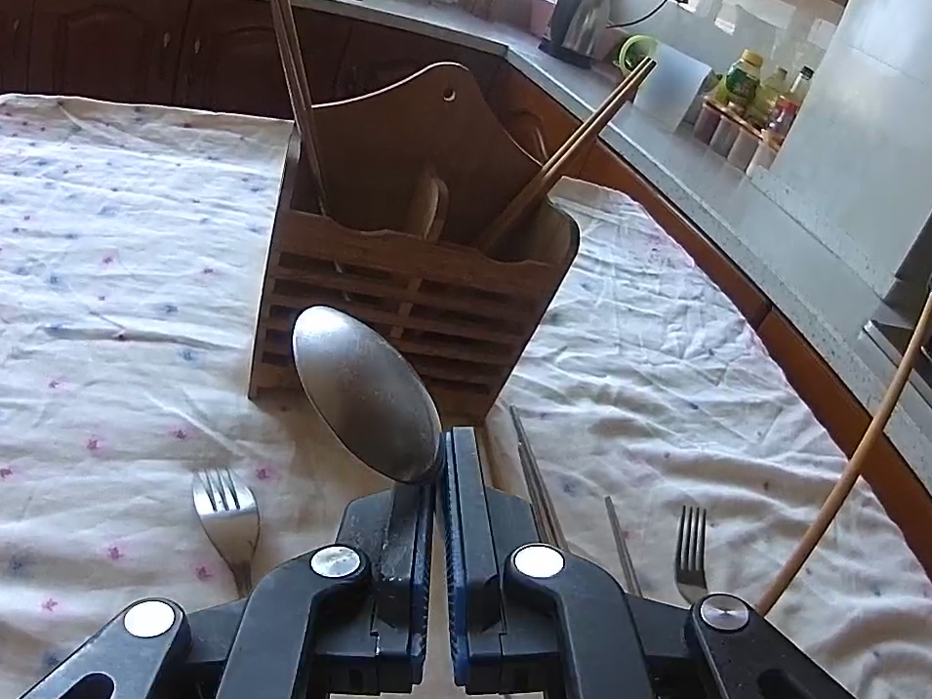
(1) How long is the spoon seen at (364, 390), as best you can tell?
Solution: about 3.7 centimeters
(2) Which is farther out, the spoon seen at (364, 390) or the slatted wooden utensil holder?
Solution: the slatted wooden utensil holder
